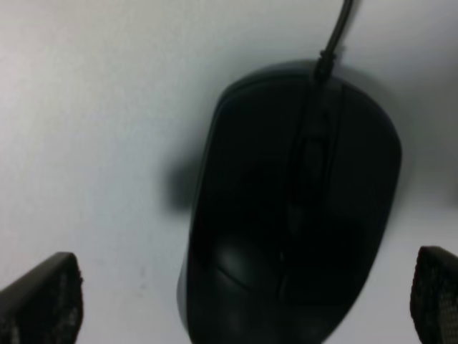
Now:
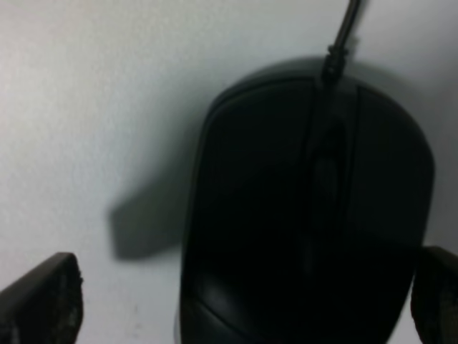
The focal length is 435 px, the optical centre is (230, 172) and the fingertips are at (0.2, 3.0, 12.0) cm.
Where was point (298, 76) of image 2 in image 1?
[297, 73]
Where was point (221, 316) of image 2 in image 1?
[224, 268]
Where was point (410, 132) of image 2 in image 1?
[384, 125]
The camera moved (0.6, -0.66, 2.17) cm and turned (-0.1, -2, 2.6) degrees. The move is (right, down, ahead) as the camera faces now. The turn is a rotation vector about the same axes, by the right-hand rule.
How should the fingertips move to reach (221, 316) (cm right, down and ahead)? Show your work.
Same point in image 1: (224, 268)
Lens distortion: small
Corrected for the turn = (224, 268) rotated by (0.1, 2, -2.6) degrees = (244, 267)
Shift in y = 267 - 316 = -49 px
Pixels from centre = 267 - 172 = 95 px
Depth = (focal length * move down - pixels from centre * move ahead) / shift = (435 * (-0.66) - 95 * 2.17) / (-49) = (-287.1 - 206.15) / (-49) = -493.25 / (-49) = 10.1 cm
Right of the camera = (x - centre x) * depth / focal length = (221 - 230) * 10.1 / 435 = -0.2 cm
Down from the camera = (y - centre y) * depth / focal length = (316 - 172) * 10.1 / 435 = 3.3 cm
From the fingertips = (right, down, depth) - fingertips = (-0.2, 3.3, 10.1) - (0.2, 3.0, 12.0) = (-0.4, 0.3, -1.9) cm
Is that point where the fingertips would close? yes
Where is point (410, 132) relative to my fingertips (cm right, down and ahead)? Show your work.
Same point in image 1: (384, 125)
Lens distortion: small
Corrected for the turn = (384, 125) rotated by (0.1, 2, -2.6) degrees = (399, 116)
Shift in y = 116 - 132 = -16 px
Pixels from centre = 116 - 172 = -56 px
Depth = (focal length * move down - pixels from centre * move ahead) / shift = (435 * (-0.66) - (-56) * 2.17) / (-16) = (-287.1 - (-121.52)) / (-16) = -165.58 / (-16) = 10.3 cm
Right of the camera = (x - centre x) * depth / focal length = (410 - 230) * 10.3 / 435 = 4.3 cm
Down from the camera = (y - centre y) * depth / focal length = (132 - 172) * 10.3 / 435 = -0.9 cm
From the fingertips = (right, down, depth) - fingertips = (4.3, -0.9, 10.3) - (0.2, 3.0, 12.0) = (4.1, -3.9, -1.7) cm
Is that point where the fingertips would close? no
